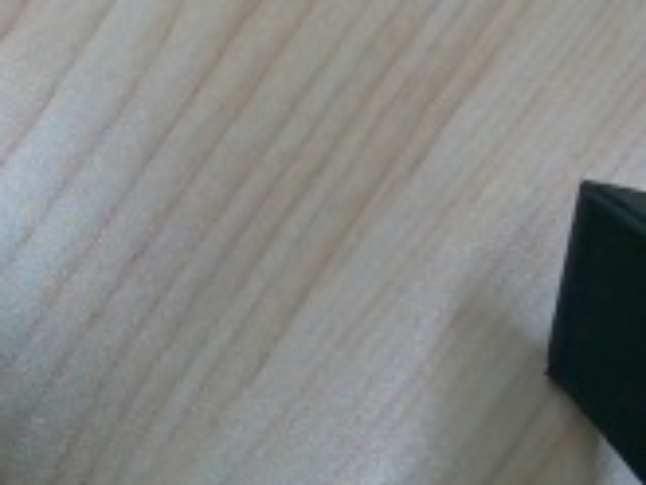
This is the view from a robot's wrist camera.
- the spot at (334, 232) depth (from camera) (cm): 11.2
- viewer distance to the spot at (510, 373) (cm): 10.8
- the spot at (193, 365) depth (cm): 10.1
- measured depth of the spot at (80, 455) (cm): 9.5
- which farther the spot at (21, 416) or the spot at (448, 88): spot at (448, 88)
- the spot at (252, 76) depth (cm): 12.0
